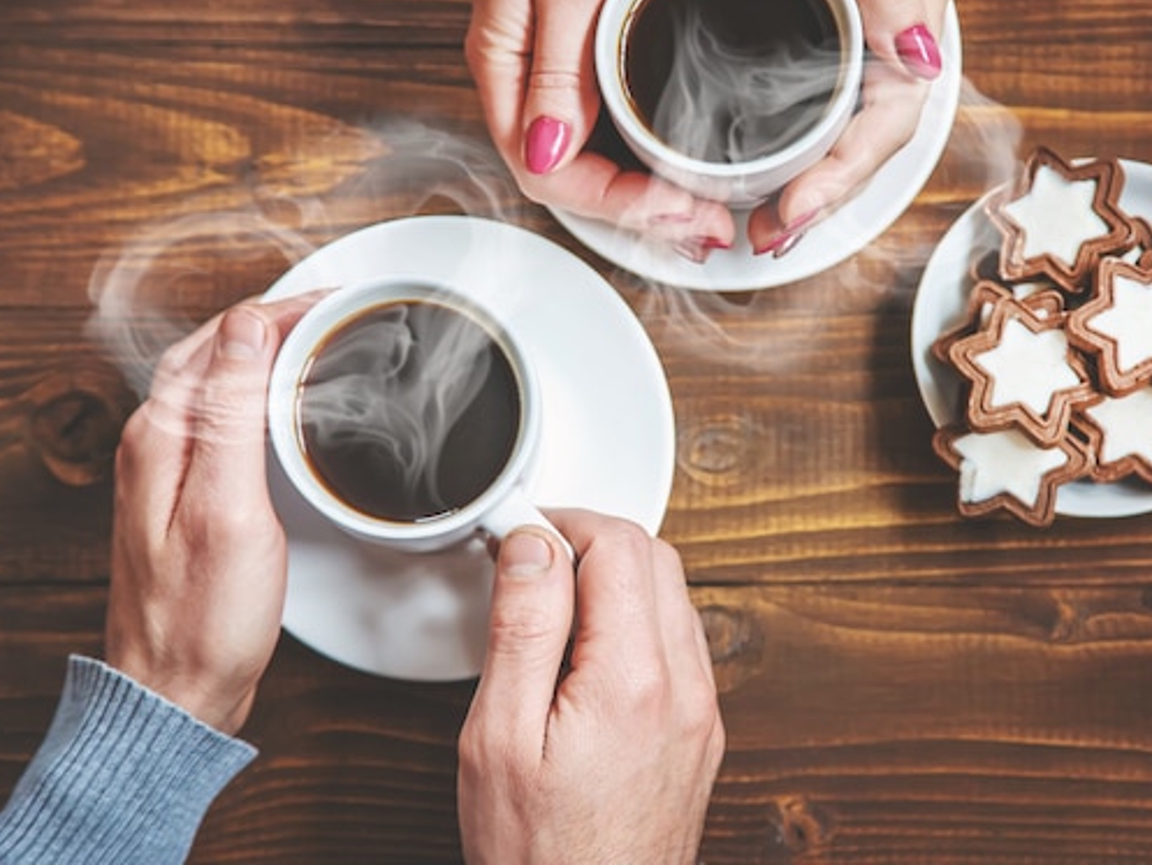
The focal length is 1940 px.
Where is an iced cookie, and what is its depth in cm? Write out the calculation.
Position in the image: (1009, 471)
Edge pixels: (935, 451), (1083, 474)
Span in the image = √((1083 - 935)² + (474 - 451)²) = 150 px
Actual span ≈ 5.0 cm
Distance from the camera = focal length × actual span / span in the image = 1940 × 5.0 / 150 = 64.7 cm
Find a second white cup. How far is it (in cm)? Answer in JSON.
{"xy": [728, 59], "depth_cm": 62.6}
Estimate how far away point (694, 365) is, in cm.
67.9
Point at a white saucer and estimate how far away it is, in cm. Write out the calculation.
Position in the image: (573, 439)
Edge pixels: (365, 666), (578, 258)
Span in the image = √((578 - 365)² + (666 - 258)²) = 460 px
Actual span ≈ 15.0 cm
Distance from the camera = focal length × actual span / span in the image = 1940 × 15.0 / 460 = 63.3 cm
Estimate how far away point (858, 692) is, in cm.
67.9
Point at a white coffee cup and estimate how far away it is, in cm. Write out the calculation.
Position in the image: (404, 411)
Edge pixels: (295, 328), (559, 536)
Span in the image = √((559 - 295)² + (536 - 328)²) = 336 px
Actual span ≈ 10.6 cm
Distance from the camera = focal length × actual span / span in the image = 1940 × 10.6 / 336 = 61.2 cm
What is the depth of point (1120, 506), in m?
0.655
